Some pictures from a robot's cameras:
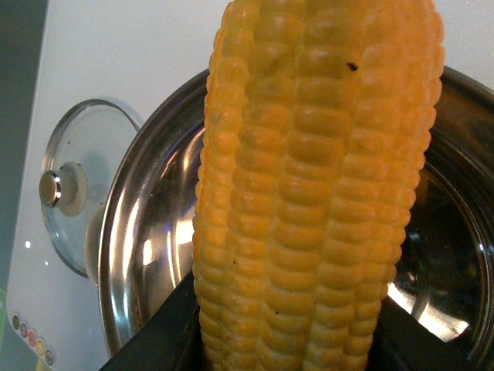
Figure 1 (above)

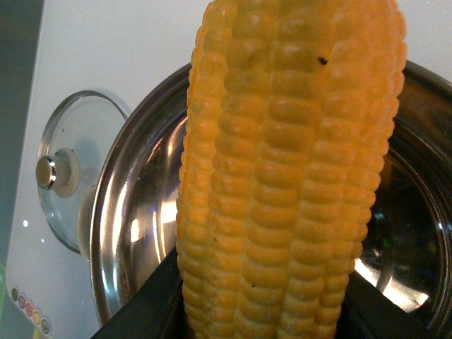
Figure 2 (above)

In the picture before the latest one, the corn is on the right.
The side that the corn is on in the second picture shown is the right.
